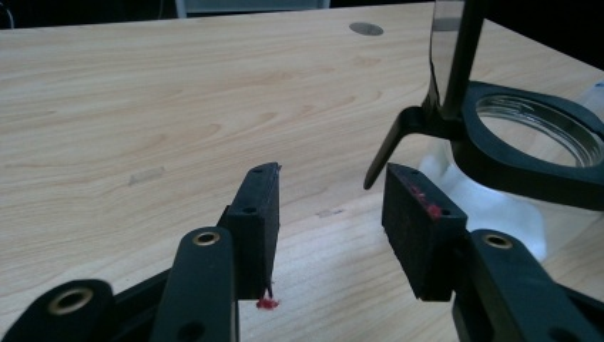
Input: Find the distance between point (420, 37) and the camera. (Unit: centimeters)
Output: 43.5 cm
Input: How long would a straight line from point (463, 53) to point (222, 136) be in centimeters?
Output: 18.6 cm
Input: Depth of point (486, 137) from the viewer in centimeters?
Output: 13.4 cm
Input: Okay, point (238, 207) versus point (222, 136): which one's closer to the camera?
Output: Point (238, 207)
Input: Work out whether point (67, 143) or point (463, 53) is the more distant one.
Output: Point (67, 143)
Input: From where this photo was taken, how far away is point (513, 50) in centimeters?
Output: 43.8 cm
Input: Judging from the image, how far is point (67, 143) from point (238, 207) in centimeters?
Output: 21.3 cm
